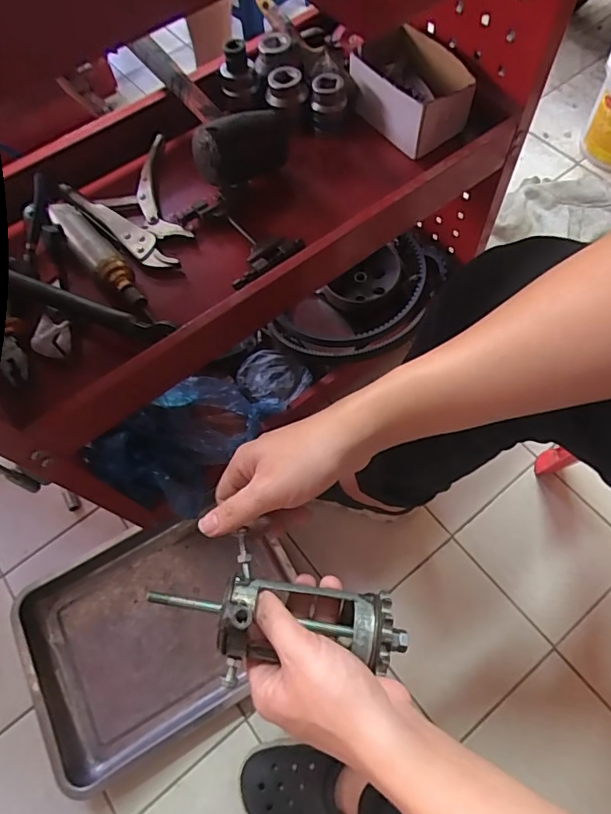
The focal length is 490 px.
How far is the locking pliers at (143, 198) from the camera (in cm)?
59.4
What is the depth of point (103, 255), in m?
0.529
